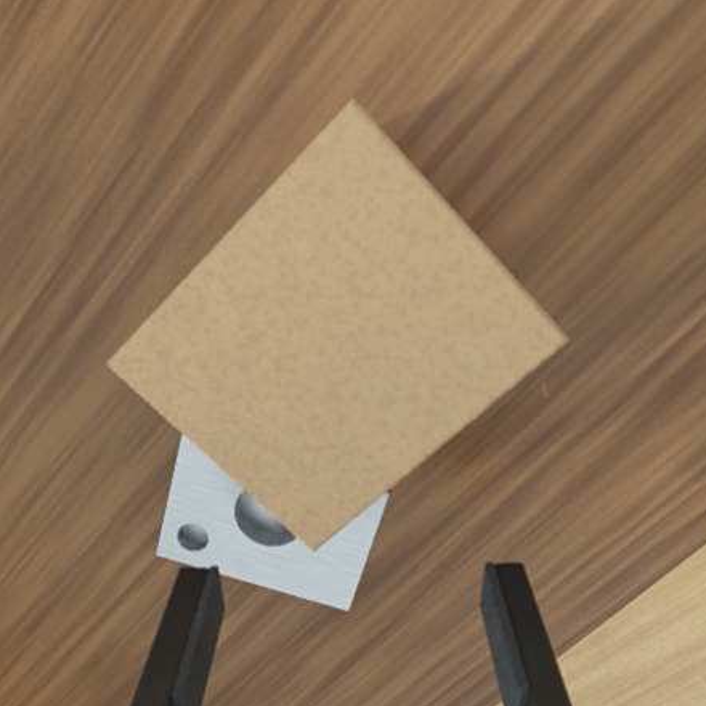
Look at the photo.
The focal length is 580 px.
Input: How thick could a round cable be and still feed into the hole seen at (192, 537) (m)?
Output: ~0.010 meters
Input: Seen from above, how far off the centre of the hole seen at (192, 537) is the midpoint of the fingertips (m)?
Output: ~0.052 meters
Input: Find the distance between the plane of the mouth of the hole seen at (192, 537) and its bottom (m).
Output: ~0.005 meters
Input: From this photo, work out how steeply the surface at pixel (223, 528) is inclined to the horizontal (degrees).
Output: ~0°
